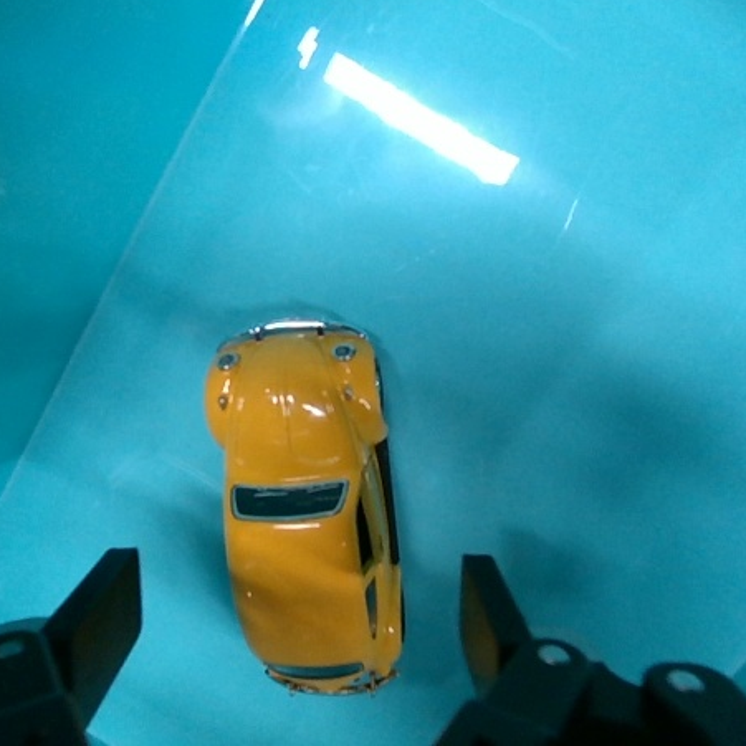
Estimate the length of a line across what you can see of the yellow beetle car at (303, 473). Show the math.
True span: about 10.7 cm
Edges: (282, 321), (334, 694)
Span in the image = sqrt((334 - 282)^2 + (694 - 321)^2) = 377 px
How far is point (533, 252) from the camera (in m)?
0.174
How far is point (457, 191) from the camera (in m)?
0.173
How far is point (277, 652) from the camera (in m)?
0.171
